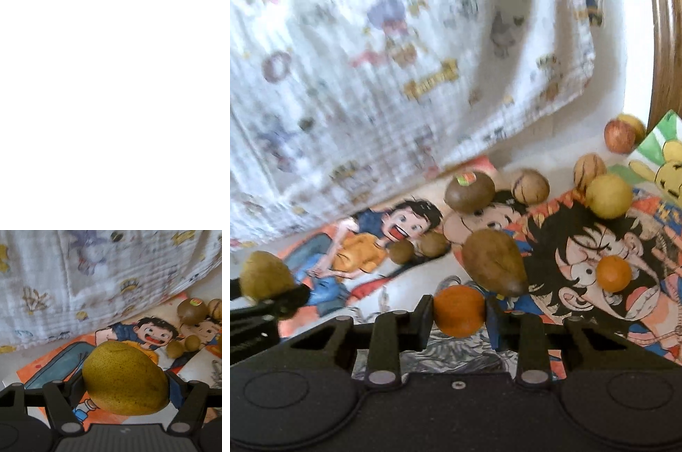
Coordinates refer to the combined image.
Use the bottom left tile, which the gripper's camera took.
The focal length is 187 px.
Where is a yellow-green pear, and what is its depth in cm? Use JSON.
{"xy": [124, 378], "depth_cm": 11.4}
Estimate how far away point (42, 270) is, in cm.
18.1
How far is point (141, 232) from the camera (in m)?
0.23
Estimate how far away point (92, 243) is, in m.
0.20
